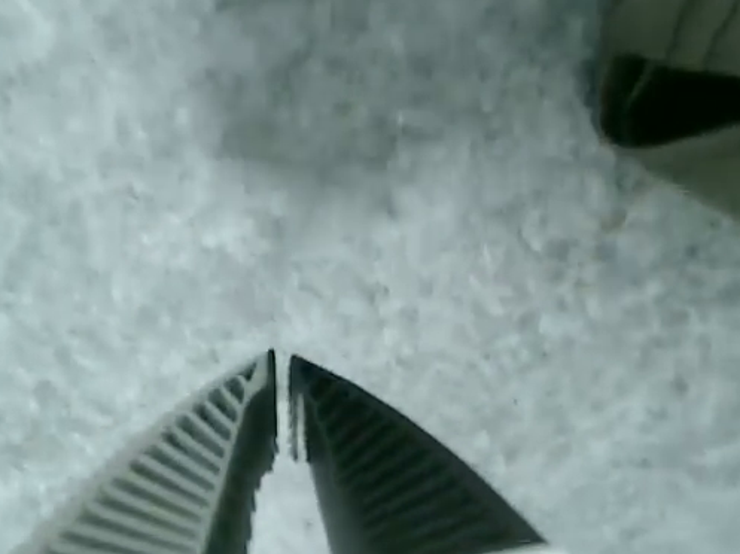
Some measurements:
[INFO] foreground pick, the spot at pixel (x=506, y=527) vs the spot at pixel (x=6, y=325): the spot at pixel (x=506, y=527)
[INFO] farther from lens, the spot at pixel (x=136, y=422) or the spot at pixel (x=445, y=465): the spot at pixel (x=136, y=422)
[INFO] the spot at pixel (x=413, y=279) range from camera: 17.1 cm
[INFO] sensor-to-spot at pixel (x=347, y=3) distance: 14.2 cm
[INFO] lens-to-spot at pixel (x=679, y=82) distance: 14.9 cm
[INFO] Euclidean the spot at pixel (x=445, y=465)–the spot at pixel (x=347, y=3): 9.7 cm
